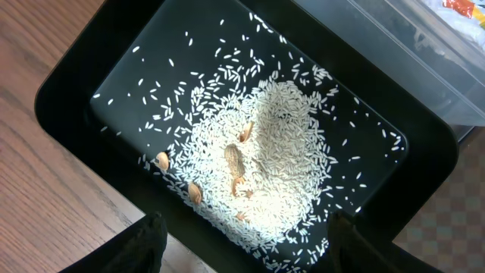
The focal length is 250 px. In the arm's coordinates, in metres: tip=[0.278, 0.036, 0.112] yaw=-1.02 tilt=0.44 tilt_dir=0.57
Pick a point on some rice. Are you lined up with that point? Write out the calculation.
Rice: pixel (265, 152)
Where the gripper would land: (244, 174)
Error right in the image ≈ 0.019 m
Error up in the image ≈ 0.019 m
Image right, in the arm's axes = (cos(yaw), sin(yaw)) = (cos(-1.02), sin(-1.02)) = (0.523, -0.852)
Image up, in the arm's axes = (-sin(yaw), cos(yaw)) = (0.852, 0.523)
Move = error right × image right + error up × image up = 0.019 × (0.523, -0.852) + 0.019 × (0.852, 0.523) = (0.026, -0.006) m
New position = tip + move = (0.278, 0.036) + (0.026, -0.006) = (0.304, 0.030) m
Length of the move = √(0.026² + (-0.006)²) = 0.027 m
Lined up (within 0.02 m)? 0.027 ≥ 0.02, so no
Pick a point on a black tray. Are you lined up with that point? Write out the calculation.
Black tray: pixel (69, 99)
Where the gripper would land: (244, 174)
Error right in the image ≈ -0.145 m
Error up in the image ≈ 0.062 m
Image right, in the arm's axes = (cos(yaw), sin(yaw)) = (cos(-1.02), sin(-1.02)) = (0.523, -0.852)
Image up, in the arm's axes = (-sin(yaw), cos(yaw)) = (0.852, 0.523)
Move = error right × image right + error up × image up = -0.145 × (0.523, -0.852) + 0.062 × (0.852, 0.523) = (-0.023, 0.156) m
New position = tip + move = (0.278, 0.036) + (-0.023, 0.156) = (0.255, 0.192) m
Length of the move = √((-0.023)² + 0.156²) = 0.158 m
Lined up (within 0.02 m)? 0.158 ≥ 0.02, so no
